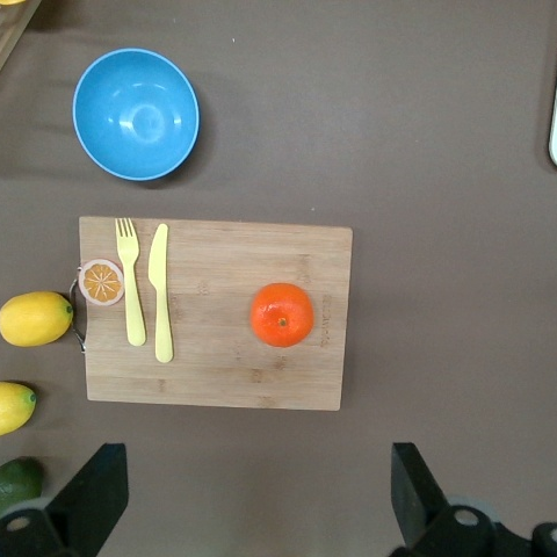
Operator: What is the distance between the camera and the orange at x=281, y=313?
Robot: 49.9 centimeters
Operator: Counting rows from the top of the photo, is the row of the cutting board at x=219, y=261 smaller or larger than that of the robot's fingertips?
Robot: smaller
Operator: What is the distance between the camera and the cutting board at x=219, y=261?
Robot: 54.7 centimeters
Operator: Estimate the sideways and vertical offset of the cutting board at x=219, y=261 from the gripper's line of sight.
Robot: left by 7.4 centimeters; up by 5.5 centimeters
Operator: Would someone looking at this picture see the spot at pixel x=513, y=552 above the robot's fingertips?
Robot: no
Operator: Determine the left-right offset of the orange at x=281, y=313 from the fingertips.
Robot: right by 0.1 centimeters
